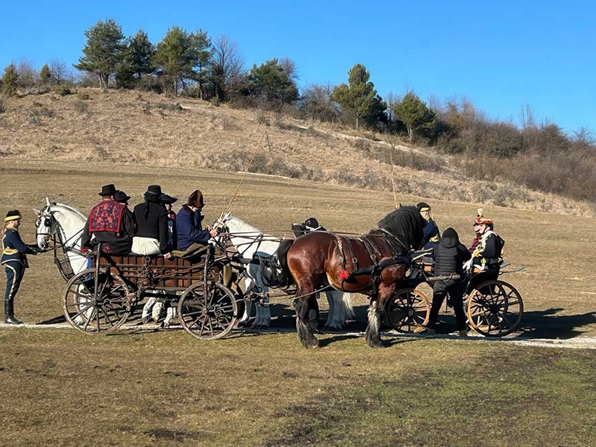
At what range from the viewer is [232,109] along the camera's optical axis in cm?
6948

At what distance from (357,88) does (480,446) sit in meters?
75.9

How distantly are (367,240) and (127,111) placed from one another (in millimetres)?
52344

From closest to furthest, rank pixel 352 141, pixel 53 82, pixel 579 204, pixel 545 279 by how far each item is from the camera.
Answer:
pixel 545 279, pixel 579 204, pixel 352 141, pixel 53 82

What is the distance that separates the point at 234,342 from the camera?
9.68 m

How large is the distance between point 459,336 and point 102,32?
227ft

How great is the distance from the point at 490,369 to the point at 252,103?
6815 centimetres

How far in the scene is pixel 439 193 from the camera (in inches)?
1557

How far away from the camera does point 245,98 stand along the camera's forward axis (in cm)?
7512

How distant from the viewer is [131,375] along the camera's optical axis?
779 centimetres

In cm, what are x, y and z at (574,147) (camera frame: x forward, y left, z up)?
(7811, -3210, 879)

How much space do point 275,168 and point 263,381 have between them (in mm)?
36409

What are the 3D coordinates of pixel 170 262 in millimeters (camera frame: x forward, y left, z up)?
(9820, 1873, -567)

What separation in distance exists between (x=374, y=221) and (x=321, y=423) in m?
21.6

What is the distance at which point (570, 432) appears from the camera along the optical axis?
6.30 meters

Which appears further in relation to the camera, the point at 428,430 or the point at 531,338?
the point at 531,338

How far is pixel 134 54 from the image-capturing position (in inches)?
2922

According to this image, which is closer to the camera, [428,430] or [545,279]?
[428,430]

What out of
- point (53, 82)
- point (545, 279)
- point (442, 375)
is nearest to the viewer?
point (442, 375)

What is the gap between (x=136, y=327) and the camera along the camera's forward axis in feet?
35.2

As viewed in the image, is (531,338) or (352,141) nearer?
(531,338)

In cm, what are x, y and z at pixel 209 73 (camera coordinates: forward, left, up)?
(7687, 1021, 1726)

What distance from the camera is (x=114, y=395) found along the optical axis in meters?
7.03
